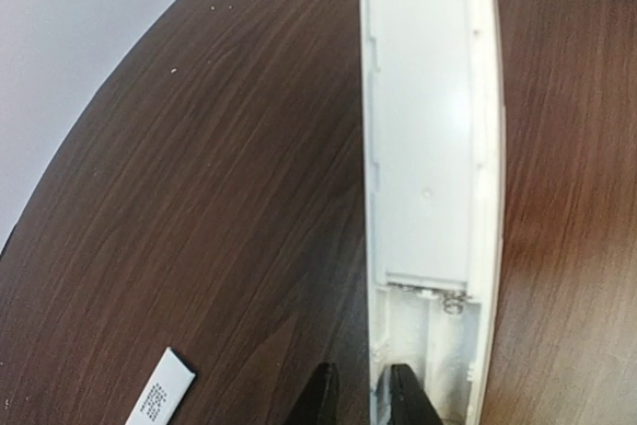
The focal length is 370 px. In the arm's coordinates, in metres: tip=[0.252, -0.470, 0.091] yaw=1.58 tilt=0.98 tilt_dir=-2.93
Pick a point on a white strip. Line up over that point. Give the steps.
White strip: at (171, 379)
Where the gripper would land: (363, 379)
Error right in the picture ≈ -0.145 m
Error up in the picture ≈ -0.010 m
Picture right, in the arm's axes = (cos(yaw), sin(yaw)) = (cos(1.58), sin(1.58)) = (-0.009, 1.000)
Picture up, in the arm's axes = (-sin(yaw), cos(yaw)) = (-1.000, -0.009)
Move = error right × picture right + error up × picture up = -0.145 × (-0.009, 1.000) + (-0.010) × (-1.000, -0.009) = (0.011, -0.145) m
Goal = tip + move = (0.252, -0.470) + (0.011, -0.145) = (0.263, -0.615) m
Distance to move = √(0.011² + (-0.145)²) = 0.145 m
Already lined up (within 0.02 m)? 0.145 ≥ 0.02, so no
